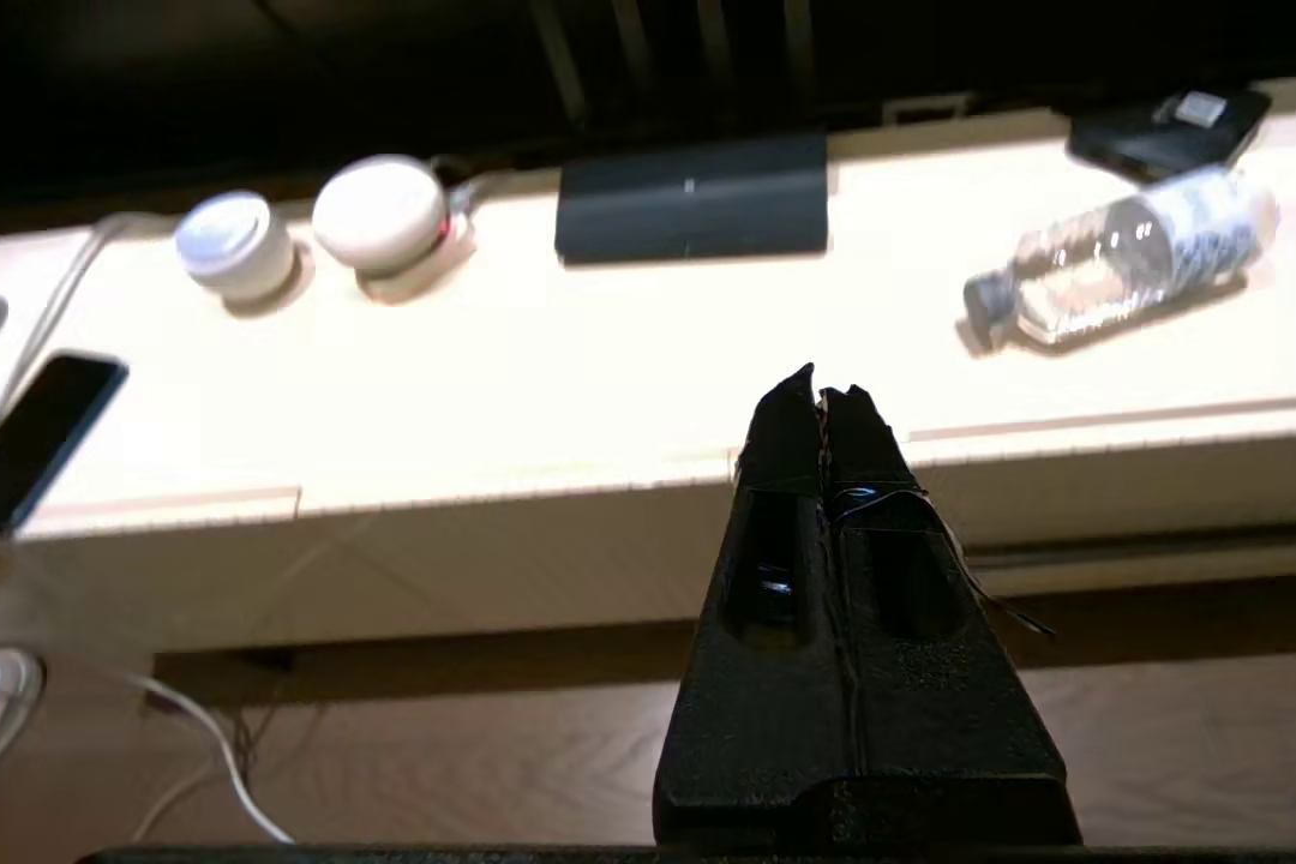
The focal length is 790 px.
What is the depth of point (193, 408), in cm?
59.9
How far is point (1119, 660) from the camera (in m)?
0.809
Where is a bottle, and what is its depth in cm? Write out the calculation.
Location: (1140, 253)
Edge pixels: (968, 319), (1275, 204)
Apparent size = √((1275 − 968)² + (319 − 204)²) = 328 px
Physical size ≈ 19.6 cm
Depth = focal length × physical size ÷ apparent size = 790 × 19.6 ÷ 328 = 47.2 cm
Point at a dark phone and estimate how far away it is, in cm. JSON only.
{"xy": [1156, 139], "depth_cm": 57.9}
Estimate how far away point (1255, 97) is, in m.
0.581
